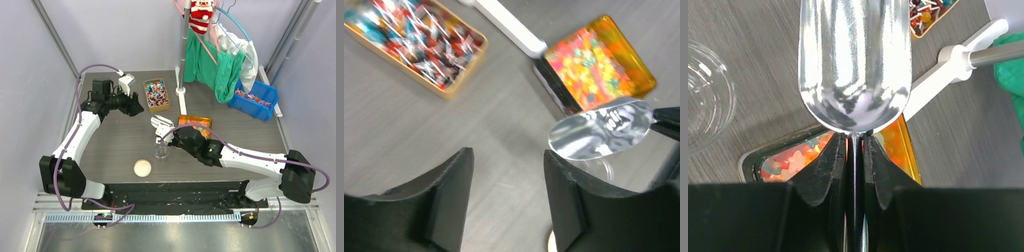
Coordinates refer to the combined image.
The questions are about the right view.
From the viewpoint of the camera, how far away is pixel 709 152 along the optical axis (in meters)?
0.266

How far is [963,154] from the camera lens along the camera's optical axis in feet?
1.624

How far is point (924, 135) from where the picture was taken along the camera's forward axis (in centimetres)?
43.7

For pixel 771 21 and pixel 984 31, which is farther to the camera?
pixel 984 31

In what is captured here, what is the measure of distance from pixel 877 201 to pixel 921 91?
35.4 cm

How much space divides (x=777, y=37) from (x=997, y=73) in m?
0.339

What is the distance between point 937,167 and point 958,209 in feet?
1.428

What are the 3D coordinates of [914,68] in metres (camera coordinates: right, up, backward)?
(0.084, 0.083, -0.432)

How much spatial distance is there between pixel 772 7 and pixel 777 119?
11.6 centimetres

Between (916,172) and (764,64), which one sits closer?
(764,64)

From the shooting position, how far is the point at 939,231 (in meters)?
0.033

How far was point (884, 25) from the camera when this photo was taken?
0.145 meters

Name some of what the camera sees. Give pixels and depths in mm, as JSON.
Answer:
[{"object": "metal scoop", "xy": [856, 36], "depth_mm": 143}]

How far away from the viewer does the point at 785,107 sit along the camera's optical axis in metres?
0.310

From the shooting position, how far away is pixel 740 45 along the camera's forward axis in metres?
0.284

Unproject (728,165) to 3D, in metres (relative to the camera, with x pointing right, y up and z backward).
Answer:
(-0.113, -0.035, -0.275)

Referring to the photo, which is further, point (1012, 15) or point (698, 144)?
point (1012, 15)

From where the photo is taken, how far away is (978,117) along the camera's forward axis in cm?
52.7
